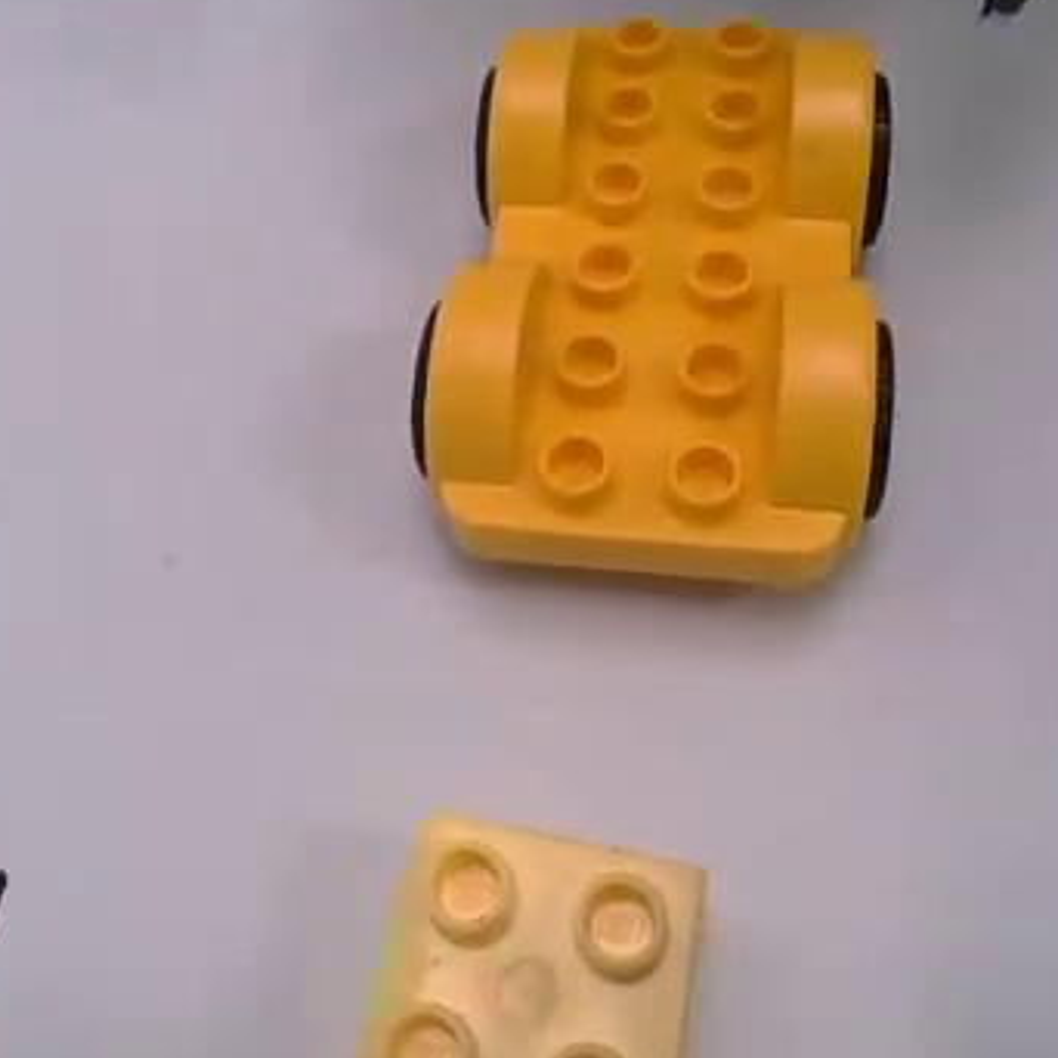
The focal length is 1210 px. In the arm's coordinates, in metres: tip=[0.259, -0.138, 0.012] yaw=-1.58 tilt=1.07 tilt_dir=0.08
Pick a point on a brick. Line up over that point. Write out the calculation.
Brick: pixel (527, 1003)
Going straight down, the gripper lands at: (590, 965)
Gap right in the image ≈ -0.007 m
Gap up in the image ≈ -0.003 m
Image right, in the arm's axes = (cos(yaw), sin(yaw)) = (cos(-1.58), sin(-1.58)) = (-0.009, -1.000)
Image up, in the arm's axes = (-sin(yaw), cos(yaw)) = (1.000, -0.009)
Move = gap right · image right + gap up · image up = -0.007 · (-0.009, -1.000) + (-0.003) · (1.000, -0.009) = (-0.003, 0.007) m
Target = tip + move = (0.259, -0.138) + (-0.003, 0.007) = (0.256, -0.131) m
Distance to move = √((-0.003)² + 0.007²) = 0.008 m
Lined up already (within 0.02 m)? 0.008 < 0.02, so yes
